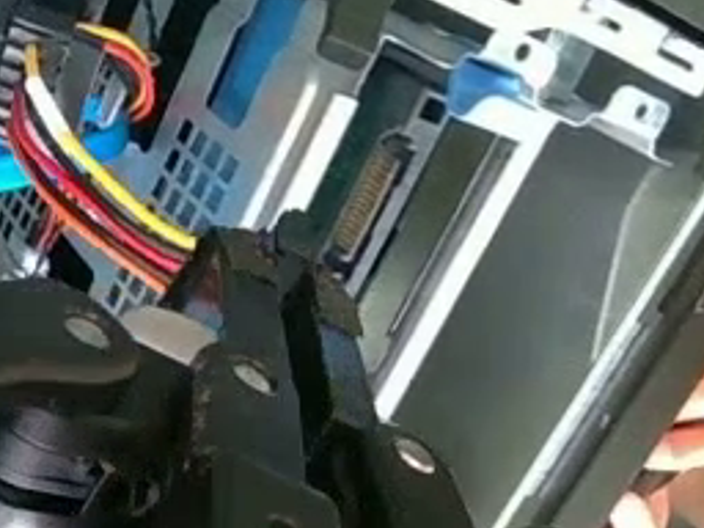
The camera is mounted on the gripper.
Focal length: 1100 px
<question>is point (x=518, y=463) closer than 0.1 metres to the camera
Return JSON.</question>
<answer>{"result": false}</answer>
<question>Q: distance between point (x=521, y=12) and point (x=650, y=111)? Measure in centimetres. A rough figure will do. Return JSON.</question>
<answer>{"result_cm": 5}</answer>
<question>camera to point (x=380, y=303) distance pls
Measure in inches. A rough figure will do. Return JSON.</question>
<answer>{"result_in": 8}</answer>
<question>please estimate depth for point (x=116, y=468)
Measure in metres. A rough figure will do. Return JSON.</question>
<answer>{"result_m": 0.11}</answer>
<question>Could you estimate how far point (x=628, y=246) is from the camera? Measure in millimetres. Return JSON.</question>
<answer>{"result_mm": 242}</answer>
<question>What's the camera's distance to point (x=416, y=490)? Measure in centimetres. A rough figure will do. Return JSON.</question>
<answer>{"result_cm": 12}</answer>
